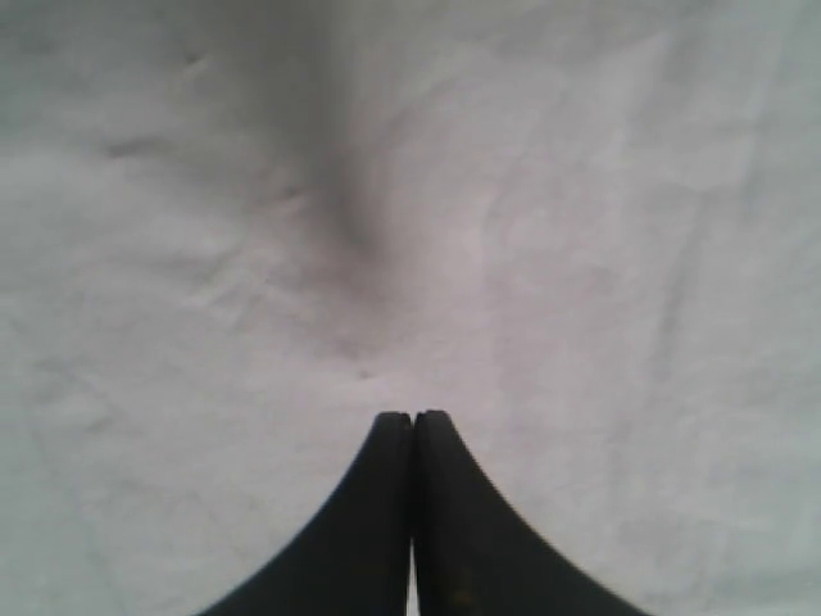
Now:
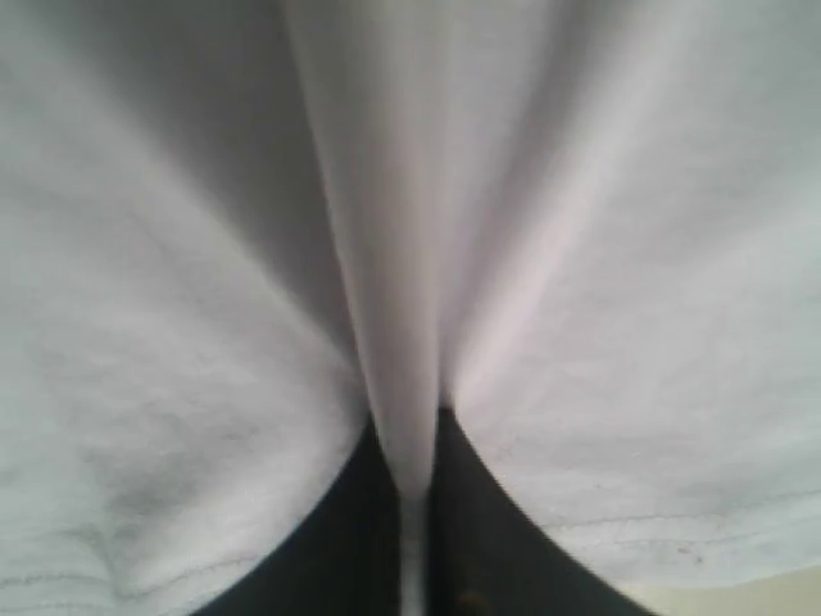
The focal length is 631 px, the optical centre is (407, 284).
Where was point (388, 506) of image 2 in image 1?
on the gripper
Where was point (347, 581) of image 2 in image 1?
on the gripper
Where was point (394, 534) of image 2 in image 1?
on the gripper
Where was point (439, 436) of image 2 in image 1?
on the gripper
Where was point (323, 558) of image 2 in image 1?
on the gripper
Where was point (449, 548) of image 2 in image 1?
on the gripper
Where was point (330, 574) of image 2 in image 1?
on the gripper
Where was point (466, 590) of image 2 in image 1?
on the gripper
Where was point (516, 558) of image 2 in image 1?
on the gripper
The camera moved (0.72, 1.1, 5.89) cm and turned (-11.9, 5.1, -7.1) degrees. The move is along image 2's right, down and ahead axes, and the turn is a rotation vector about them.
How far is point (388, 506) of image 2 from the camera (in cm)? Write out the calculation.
In image 1: it moves with the camera, so can't triangulate
Estimated depth ≈ 8.4 cm
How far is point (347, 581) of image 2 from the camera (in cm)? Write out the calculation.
In image 1: it moves with the camera, so can't triangulate
Estimated depth ≈ 6.6 cm
